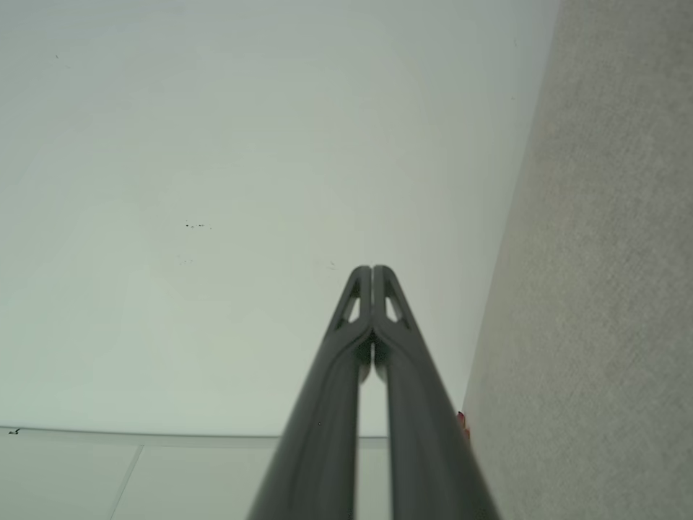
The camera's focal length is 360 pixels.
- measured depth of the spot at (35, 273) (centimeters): 66.4
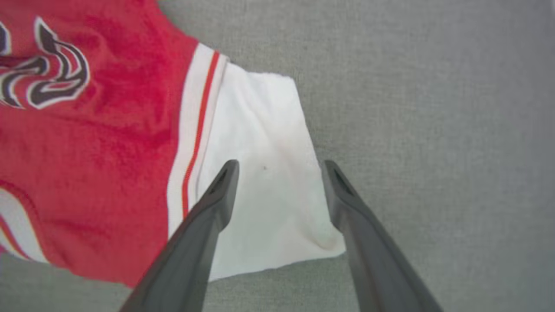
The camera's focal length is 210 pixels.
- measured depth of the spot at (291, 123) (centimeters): 13.5
